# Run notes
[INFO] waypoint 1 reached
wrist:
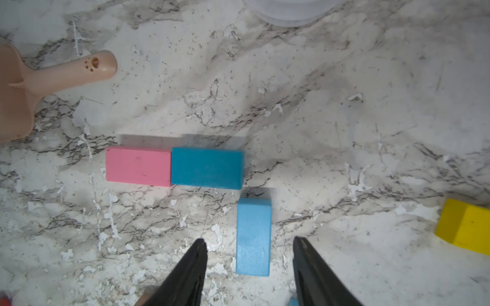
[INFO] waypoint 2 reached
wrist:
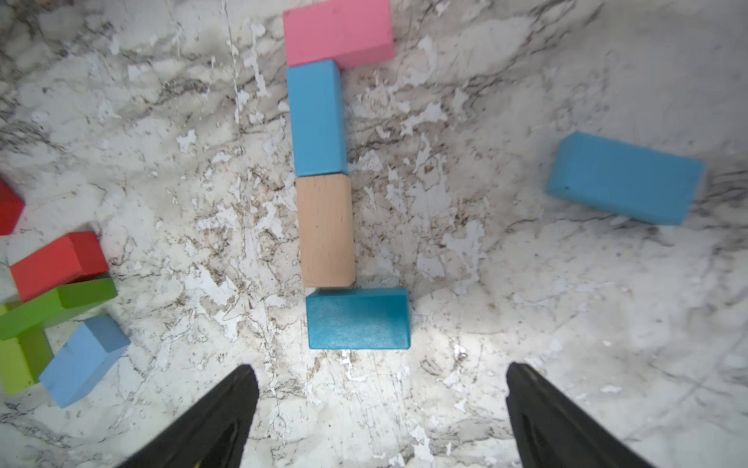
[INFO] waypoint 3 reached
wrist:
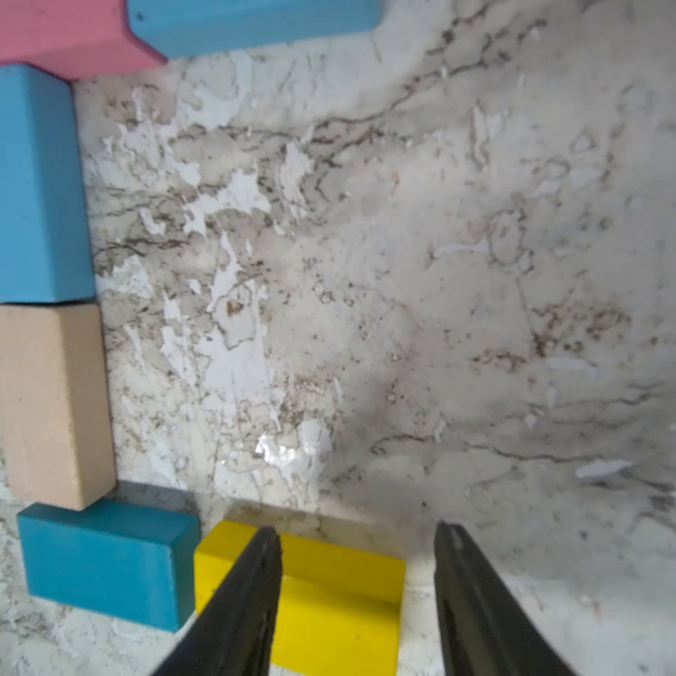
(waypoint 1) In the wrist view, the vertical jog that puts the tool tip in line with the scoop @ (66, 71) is 8 cm up.
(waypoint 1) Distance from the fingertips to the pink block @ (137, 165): 11 cm.
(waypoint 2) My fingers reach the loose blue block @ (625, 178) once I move 12 cm right, 5 cm up and 6 cm forward.
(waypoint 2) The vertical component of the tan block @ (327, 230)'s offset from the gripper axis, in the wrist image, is 2 cm up.
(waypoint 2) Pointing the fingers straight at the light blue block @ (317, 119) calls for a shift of 3 cm left and 8 cm up.
